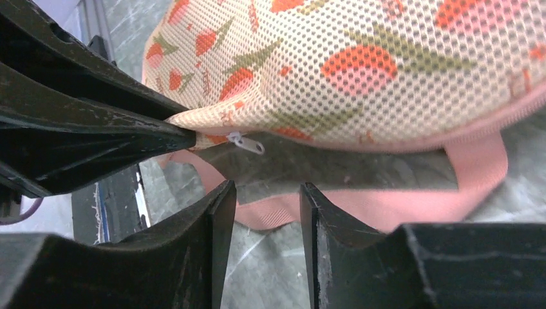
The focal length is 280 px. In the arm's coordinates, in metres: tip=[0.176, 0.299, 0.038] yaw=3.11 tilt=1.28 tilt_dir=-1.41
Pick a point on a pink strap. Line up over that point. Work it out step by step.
Pink strap: pixel (384, 208)
Where the gripper would land: (296, 197)
Error right in the image: about 0.052 m
Error up in the image: about -0.011 m
Image right, in the arm's axes = (cos(yaw), sin(yaw)) = (cos(3.11), sin(3.11)) = (-1.000, 0.032)
Image up, in the arm's axes = (-sin(yaw), cos(yaw)) = (-0.032, -1.000)
Move = error right * image right + error up * image up = 0.052 * (-1.000, 0.032) + (-0.011) * (-0.032, -1.000) = (-0.052, 0.013) m
Goal = tip + move = (0.176, 0.299) + (-0.052, 0.013) = (0.124, 0.312) m
Distance to move = sqrt((-0.052)^2 + 0.013^2) = 0.054 m
Lined up already (within 0.02 m)? 0.054 >= 0.02, so no
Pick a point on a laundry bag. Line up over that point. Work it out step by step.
Laundry bag: pixel (349, 76)
Where the gripper would land: (296, 197)
Error right in the image: about 0.056 m
Error up in the image: about 0.037 m
Image right, in the arm's axes = (cos(yaw), sin(yaw)) = (cos(3.11), sin(3.11)) = (-1.000, 0.032)
Image up, in the arm's axes = (-sin(yaw), cos(yaw)) = (-0.032, -1.000)
Move = error right * image right + error up * image up = 0.056 * (-1.000, 0.032) + 0.037 * (-0.032, -1.000) = (-0.057, -0.035) m
Goal = tip + move = (0.176, 0.299) + (-0.057, -0.035) = (0.119, 0.264) m
Distance to move = sqrt((-0.057)^2 + (-0.035)^2) = 0.067 m
Lined up already (within 0.02 m)? 0.067 >= 0.02, so no
